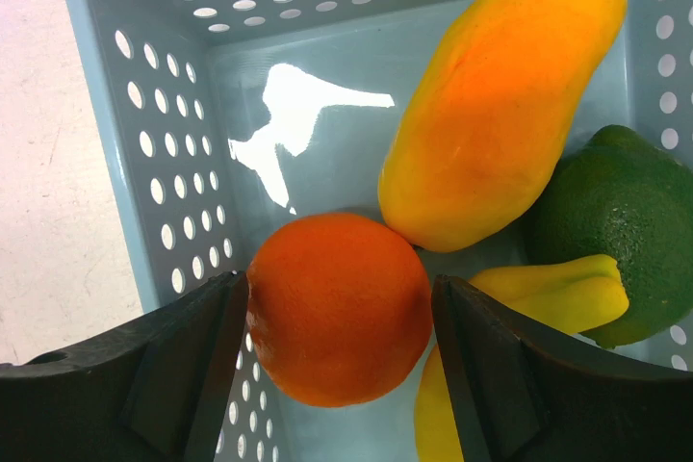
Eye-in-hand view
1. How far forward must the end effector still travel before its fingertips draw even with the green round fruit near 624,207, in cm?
2.2 cm
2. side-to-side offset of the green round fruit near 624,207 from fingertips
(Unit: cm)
right 10.5 cm
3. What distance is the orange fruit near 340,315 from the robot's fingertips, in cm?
1.5 cm
